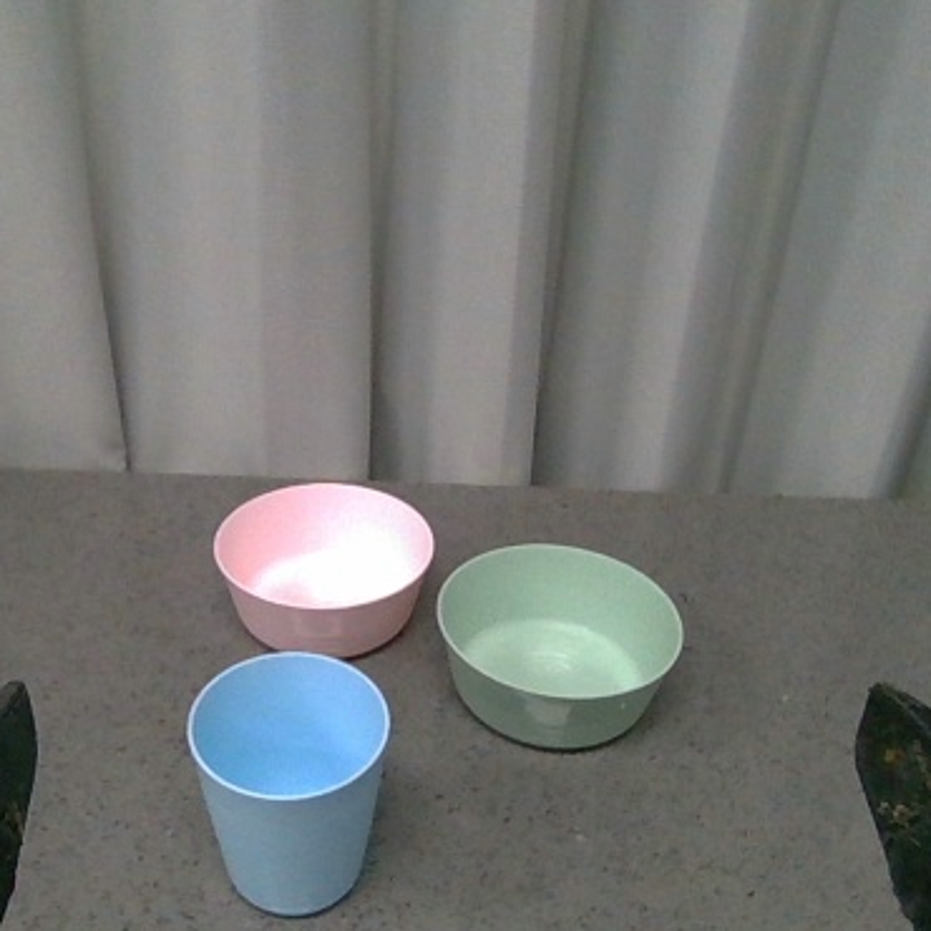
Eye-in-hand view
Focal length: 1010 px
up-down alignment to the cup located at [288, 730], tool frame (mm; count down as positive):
+236
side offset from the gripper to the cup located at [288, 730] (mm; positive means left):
+33
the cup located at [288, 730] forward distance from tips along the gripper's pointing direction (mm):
243
